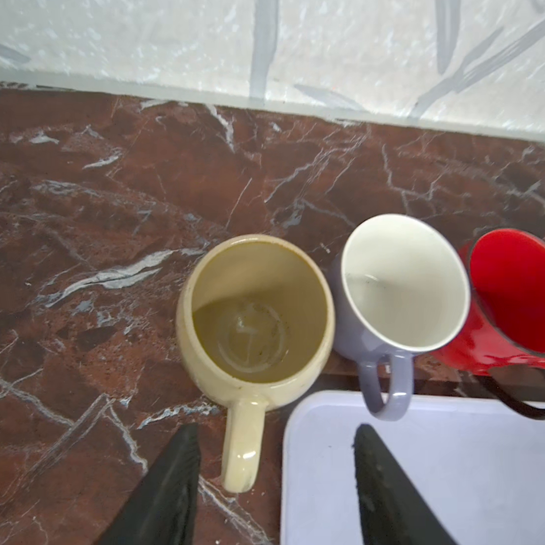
(1) To bring the handle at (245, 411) into the middle of the view after focusing on the red mug at (525, 325), should I tell the operator to pan right or left?
Solution: Left
(2) Passing an item from the spot of the handle to the spot of the red mug at (525, 325), which image direction does it move: left or right?
Solution: Right
(3) A laser rangefinder at the camera fires one pulse that strikes both the handle and the cream mug at (255, 319). Does the reflection off the handle come back later?
Solution: No
(4) Which sideways nudge to the cream mug at (255, 319) is the risky one with the lilac mug at (396, 276) nearby, left or right from the camera's view?
Solution: Right
(5) Does reaching the handle with the camera take a longer move than reaching the cream mug at (255, 319)?
Solution: No
(6) Working rightmost-first in the camera view, which should be grasped before the other, the lilac mug at (396, 276) or the cream mug at (255, 319)?
Solution: The lilac mug
